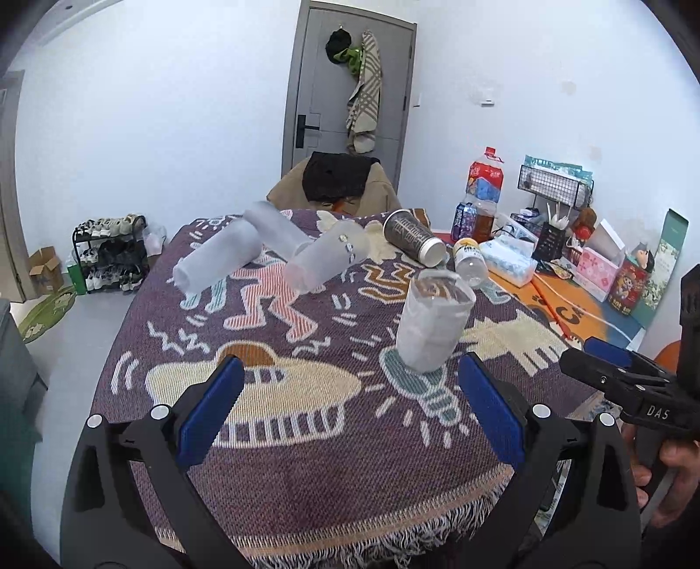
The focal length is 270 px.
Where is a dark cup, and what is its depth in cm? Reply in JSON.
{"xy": [412, 239], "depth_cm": 53.8}
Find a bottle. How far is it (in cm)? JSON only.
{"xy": [469, 263], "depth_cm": 46.3}
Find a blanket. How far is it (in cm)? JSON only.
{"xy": [307, 460], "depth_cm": 18.8}
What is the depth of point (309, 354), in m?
0.30
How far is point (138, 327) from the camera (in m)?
0.26
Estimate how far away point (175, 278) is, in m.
0.35
